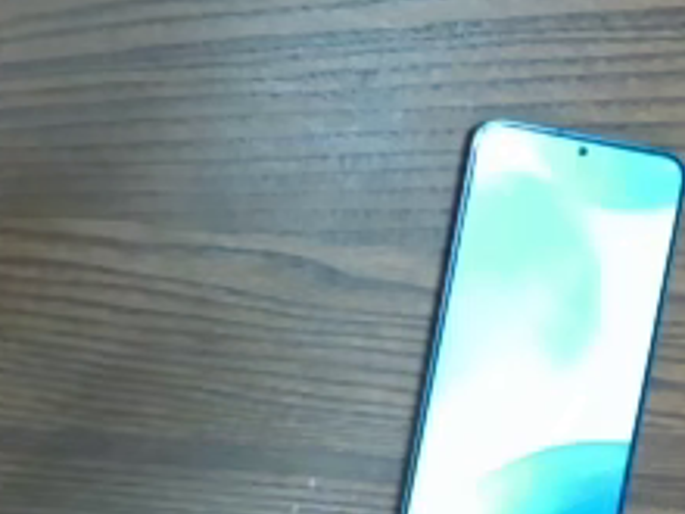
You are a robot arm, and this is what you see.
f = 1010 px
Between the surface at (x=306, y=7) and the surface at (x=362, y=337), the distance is 116 mm.
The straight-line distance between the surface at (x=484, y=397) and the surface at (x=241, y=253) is 97 mm.
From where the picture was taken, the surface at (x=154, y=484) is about 351 mm away.
